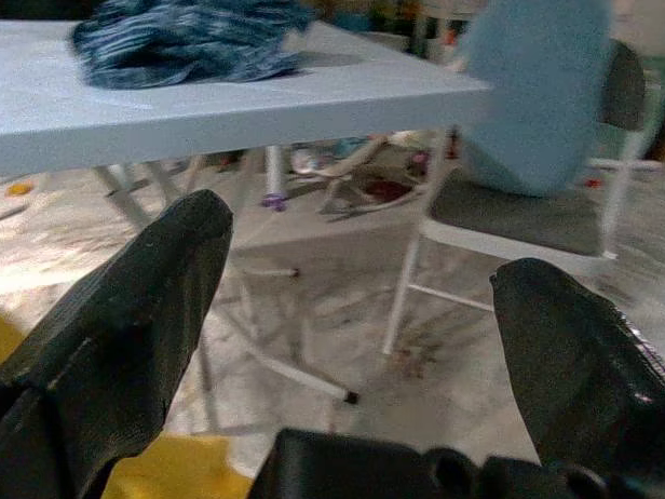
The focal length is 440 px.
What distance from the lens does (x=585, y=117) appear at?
91.0 centimetres

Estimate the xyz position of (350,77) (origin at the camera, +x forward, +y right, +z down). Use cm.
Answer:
(53.6, 2.2, -21.2)

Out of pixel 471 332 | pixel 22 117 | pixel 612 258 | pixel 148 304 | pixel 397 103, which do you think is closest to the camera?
pixel 148 304

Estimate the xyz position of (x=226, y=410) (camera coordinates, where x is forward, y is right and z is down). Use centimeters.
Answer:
(94.4, -23.0, 34.9)

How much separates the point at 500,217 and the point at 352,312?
48.5 centimetres

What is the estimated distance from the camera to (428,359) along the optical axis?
107.6 cm

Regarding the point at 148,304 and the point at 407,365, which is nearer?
the point at 148,304

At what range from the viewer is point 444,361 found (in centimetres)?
107.1

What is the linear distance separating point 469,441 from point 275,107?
2.587ft

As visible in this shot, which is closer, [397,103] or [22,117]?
[22,117]

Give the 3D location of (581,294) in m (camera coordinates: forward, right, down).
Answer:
(0.079, 0.045, 0.008)

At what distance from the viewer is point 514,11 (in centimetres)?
92.4

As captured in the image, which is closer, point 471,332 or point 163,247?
point 163,247

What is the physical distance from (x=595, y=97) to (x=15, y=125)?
100.0cm

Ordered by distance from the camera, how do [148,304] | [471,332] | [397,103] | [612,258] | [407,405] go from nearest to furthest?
[148,304]
[397,103]
[612,258]
[407,405]
[471,332]

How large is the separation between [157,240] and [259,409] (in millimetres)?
953

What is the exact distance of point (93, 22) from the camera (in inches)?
21.63

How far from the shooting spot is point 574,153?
92.8cm

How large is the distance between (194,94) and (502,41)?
29.41 inches

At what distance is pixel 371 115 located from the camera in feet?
1.573

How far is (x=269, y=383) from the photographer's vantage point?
100.3 centimetres

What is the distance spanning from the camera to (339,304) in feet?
4.035

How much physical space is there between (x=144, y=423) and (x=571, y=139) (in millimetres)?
1044
